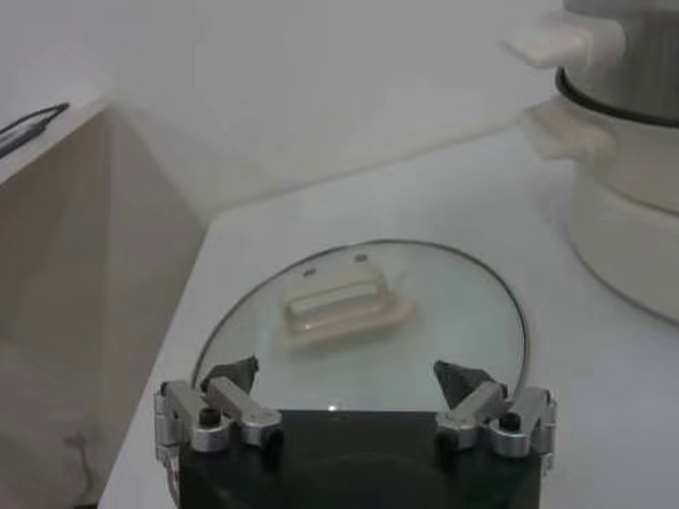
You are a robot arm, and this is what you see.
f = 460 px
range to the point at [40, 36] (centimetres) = 57
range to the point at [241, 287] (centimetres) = 51
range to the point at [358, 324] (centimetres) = 36
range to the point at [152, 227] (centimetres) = 72
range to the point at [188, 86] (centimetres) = 60
